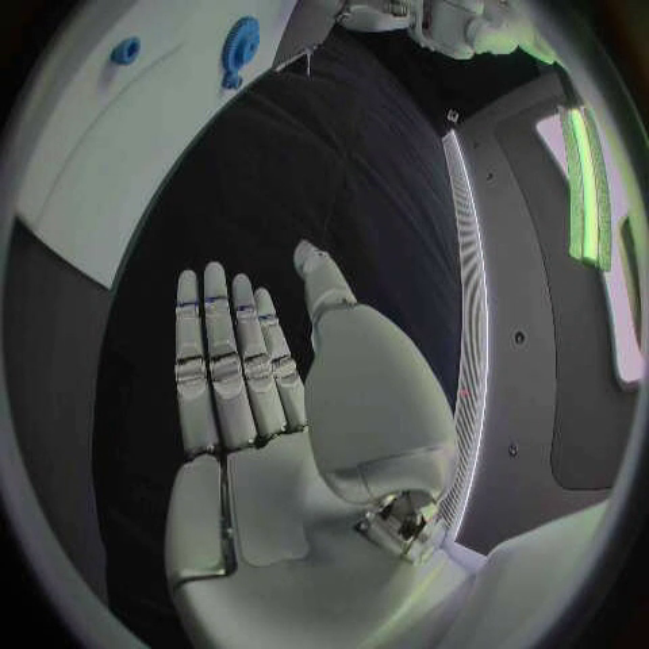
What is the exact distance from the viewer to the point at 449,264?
119.8 centimetres

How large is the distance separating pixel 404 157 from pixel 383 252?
742 millimetres

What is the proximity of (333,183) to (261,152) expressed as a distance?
31.0 cm

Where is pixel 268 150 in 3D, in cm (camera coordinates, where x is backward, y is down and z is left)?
(-53.8, -51.2, 19.2)

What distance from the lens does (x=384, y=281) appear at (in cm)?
80.0

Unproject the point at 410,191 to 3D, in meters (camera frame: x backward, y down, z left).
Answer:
(-0.962, -0.682, -0.579)

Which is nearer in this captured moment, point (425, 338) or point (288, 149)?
point (288, 149)

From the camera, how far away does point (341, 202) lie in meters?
0.697

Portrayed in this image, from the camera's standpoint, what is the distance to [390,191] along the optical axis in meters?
0.857

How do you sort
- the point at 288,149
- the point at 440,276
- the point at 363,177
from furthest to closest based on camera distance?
1. the point at 440,276
2. the point at 363,177
3. the point at 288,149

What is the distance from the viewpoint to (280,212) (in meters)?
0.569

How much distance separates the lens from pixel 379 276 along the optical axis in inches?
30.84

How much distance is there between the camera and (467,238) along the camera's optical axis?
1.328m

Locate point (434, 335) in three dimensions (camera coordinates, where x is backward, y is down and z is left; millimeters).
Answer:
(-1031, 64, -738)

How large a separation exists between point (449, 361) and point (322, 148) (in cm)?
137.7

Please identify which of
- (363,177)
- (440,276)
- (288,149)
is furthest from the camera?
(440,276)

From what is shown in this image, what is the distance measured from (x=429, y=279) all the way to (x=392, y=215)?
415 mm

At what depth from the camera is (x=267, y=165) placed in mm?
538

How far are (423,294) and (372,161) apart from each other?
67.4 centimetres

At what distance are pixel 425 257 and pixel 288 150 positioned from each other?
91.2cm

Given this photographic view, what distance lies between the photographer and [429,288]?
1006mm
